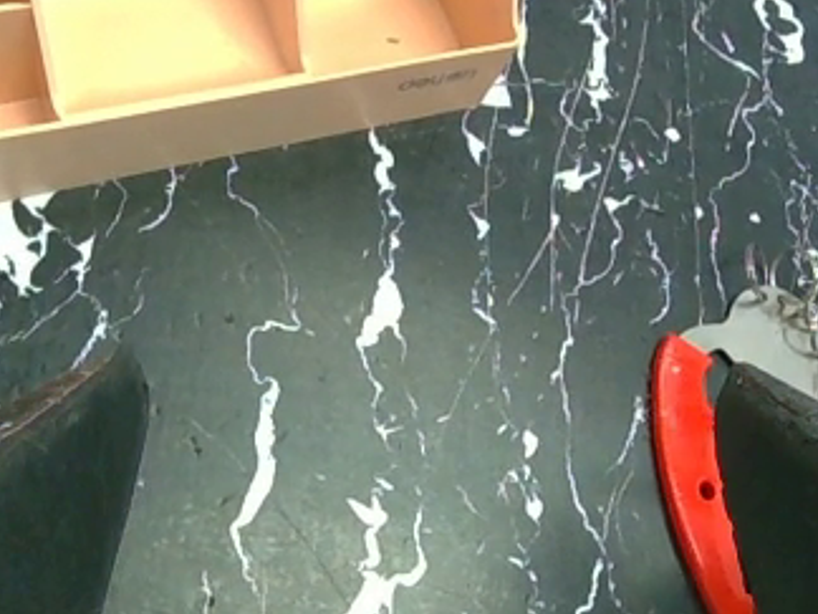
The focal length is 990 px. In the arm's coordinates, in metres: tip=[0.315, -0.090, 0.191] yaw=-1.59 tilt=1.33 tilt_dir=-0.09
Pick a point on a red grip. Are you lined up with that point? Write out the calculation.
Red grip: at (682, 408)
Spot straight below the gripper: (252, 559)
Offset right in the picture ≈ 0.148 m
Offset up in the picture ≈ 0.061 m
Picture right, in the arm's axes = (cos(yaw), sin(yaw)) = (cos(-1.59), sin(-1.59)) = (-0.019, -1.000)
Picture up, in the arm's axes = (-sin(yaw), cos(yaw)) = (1.000, -0.019)
Move = offset right × picture right + offset up × picture up = 0.148 × (-0.019, -1.000) + 0.061 × (1.000, -0.019) = (0.058, -0.149) m
New position = tip + move = (0.315, -0.090) + (0.058, -0.149) = (0.373, -0.239) m
Length of the move = √(0.058² + (-0.149)²) = 0.160 m
Lined up (within 0.02 m)? 0.160 ≥ 0.02, so no
